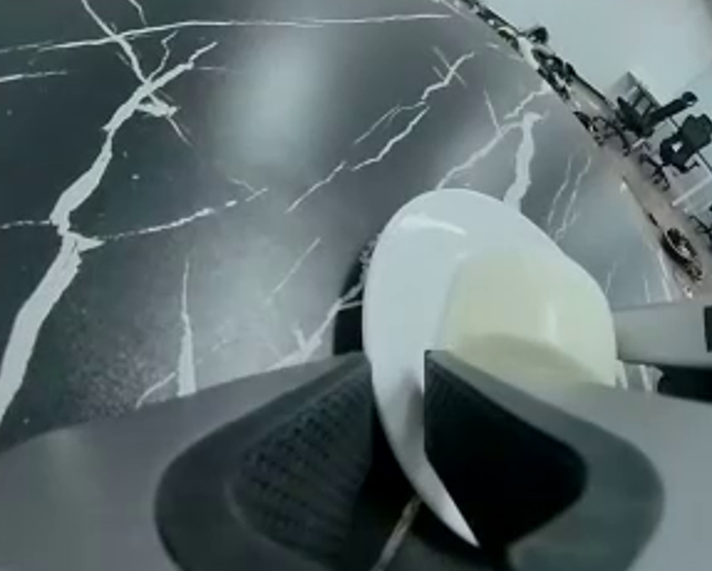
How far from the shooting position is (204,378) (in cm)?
10.0

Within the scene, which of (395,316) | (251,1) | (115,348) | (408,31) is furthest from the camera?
(408,31)

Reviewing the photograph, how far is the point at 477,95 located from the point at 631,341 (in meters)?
0.235

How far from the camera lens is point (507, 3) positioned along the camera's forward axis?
352.2cm

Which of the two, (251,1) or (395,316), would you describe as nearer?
(395,316)

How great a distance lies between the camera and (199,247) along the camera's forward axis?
113 millimetres

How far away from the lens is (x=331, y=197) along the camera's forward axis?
149 millimetres

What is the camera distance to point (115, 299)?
0.095 meters

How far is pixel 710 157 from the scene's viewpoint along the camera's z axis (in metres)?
3.981

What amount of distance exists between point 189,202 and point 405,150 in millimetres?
118

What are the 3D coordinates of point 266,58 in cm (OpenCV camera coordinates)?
(-4.9, -11.3, 16.7)

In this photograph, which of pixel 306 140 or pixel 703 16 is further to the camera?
pixel 703 16

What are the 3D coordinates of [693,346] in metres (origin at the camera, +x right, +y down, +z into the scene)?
(0.141, 0.036, 0.130)

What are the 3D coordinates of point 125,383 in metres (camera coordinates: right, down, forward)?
(-0.056, 0.026, 0.090)

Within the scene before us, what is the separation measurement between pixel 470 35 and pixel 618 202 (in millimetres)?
275

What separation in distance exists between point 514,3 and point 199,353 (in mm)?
5253

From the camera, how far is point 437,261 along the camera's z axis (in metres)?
0.143

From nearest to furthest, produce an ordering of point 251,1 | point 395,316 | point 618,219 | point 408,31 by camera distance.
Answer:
point 395,316 < point 251,1 < point 408,31 < point 618,219

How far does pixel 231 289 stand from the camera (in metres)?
0.114

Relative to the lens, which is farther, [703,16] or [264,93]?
[703,16]

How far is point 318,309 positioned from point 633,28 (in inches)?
255.53

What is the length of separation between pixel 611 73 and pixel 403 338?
6674 millimetres

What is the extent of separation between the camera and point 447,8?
1.319 feet
